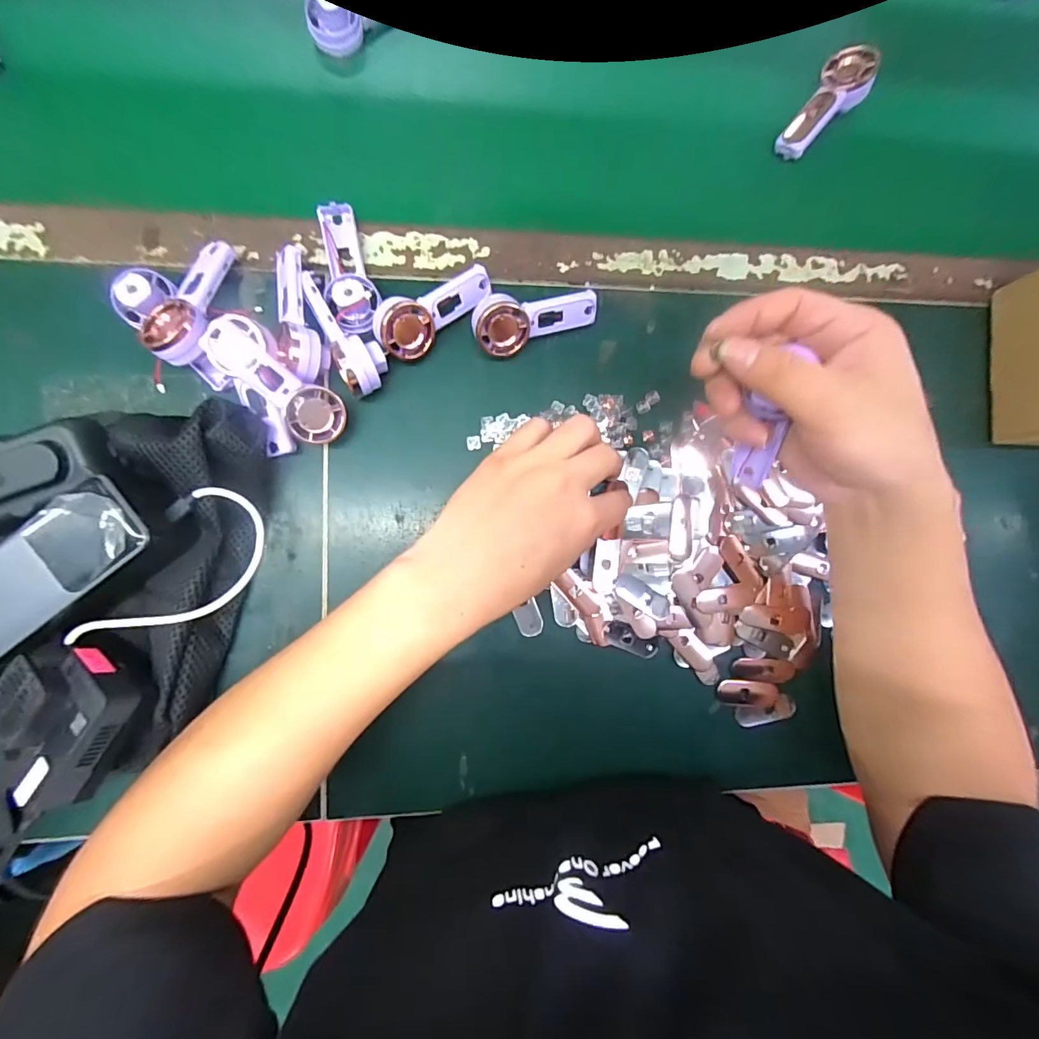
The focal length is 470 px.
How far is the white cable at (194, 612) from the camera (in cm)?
30.5
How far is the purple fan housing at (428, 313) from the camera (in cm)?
34.7
